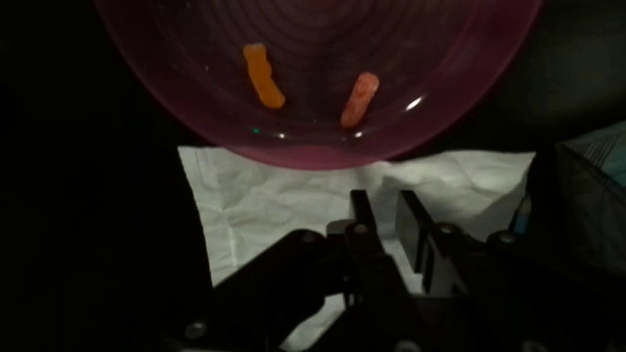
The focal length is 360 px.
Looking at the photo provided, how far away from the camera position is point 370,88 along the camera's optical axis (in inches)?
7.20

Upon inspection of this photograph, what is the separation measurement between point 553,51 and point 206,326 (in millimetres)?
198

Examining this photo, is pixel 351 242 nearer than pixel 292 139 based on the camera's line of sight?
Yes

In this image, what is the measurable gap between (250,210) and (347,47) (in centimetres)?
12.0

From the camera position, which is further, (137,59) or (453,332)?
(137,59)

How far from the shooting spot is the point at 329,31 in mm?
174

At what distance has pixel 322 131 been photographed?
203mm

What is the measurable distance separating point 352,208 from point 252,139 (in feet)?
0.251

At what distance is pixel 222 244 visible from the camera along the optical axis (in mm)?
254

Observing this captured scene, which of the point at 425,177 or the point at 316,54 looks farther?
the point at 425,177

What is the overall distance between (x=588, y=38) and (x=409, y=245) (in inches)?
5.33

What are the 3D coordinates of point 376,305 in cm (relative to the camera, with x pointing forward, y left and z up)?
(8.2, -1.4, -2.9)

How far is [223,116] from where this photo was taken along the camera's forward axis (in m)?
0.194

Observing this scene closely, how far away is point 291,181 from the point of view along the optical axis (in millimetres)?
222

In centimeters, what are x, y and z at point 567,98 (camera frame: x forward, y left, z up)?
(19.1, -13.4, 4.2)

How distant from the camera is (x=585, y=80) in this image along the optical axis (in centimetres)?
18.6

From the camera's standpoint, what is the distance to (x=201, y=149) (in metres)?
0.211
